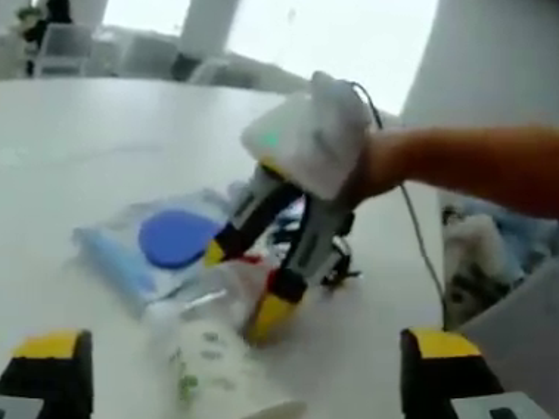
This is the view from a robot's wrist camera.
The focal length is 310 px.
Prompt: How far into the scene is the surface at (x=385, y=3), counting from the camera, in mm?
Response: 2054 millimetres.

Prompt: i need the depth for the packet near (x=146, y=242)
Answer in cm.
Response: 29.6 centimetres.

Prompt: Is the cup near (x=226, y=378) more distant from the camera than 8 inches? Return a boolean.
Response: False

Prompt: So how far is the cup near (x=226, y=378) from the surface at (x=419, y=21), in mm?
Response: 2684 millimetres.

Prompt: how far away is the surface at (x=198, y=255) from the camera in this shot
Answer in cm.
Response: 31.8 centimetres.

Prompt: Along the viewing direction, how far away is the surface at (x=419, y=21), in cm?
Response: 198.5 centimetres.

